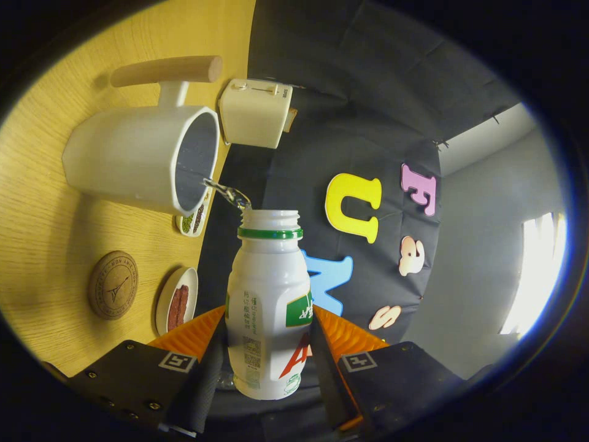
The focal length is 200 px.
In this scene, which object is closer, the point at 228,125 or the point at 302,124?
the point at 228,125

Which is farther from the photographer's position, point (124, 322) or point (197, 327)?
point (124, 322)

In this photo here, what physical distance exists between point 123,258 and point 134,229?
0.056 metres

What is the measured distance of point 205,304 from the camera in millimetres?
685

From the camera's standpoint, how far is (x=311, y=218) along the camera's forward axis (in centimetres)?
82.5

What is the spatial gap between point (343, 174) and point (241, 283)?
870 millimetres

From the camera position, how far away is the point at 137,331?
0.591 feet

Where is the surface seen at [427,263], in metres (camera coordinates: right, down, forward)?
(0.799, 0.272, 0.977)

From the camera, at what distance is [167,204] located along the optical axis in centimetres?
8.4

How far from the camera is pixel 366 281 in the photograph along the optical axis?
85.9 cm

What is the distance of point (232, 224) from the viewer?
0.741m

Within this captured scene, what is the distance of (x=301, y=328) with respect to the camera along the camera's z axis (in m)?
0.104

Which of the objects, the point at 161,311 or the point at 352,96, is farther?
the point at 352,96

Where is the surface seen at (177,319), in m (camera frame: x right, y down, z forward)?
(-0.202, 0.199, 0.269)

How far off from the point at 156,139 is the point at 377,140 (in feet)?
3.706

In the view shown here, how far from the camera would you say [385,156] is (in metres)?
0.958

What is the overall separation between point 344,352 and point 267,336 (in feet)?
0.144
